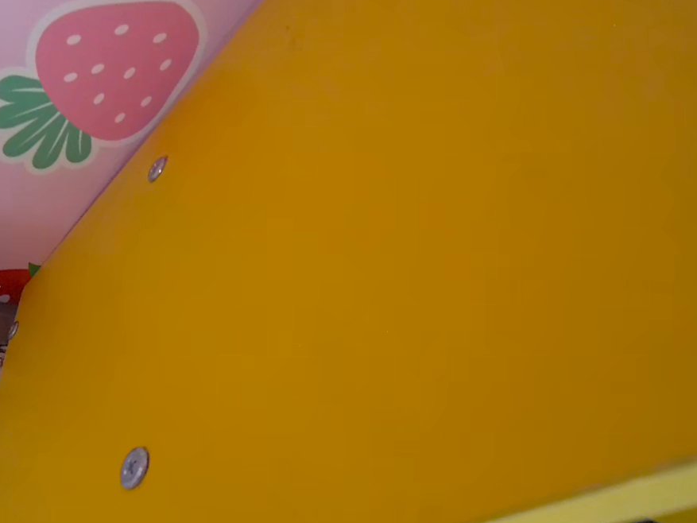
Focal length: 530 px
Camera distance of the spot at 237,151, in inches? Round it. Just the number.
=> 7
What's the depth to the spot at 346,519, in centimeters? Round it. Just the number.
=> 9
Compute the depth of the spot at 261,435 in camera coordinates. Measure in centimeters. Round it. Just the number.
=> 11
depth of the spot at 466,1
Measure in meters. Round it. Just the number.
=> 0.14
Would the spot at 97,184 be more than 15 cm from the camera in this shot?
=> yes
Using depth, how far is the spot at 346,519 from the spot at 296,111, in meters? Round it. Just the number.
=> 0.11
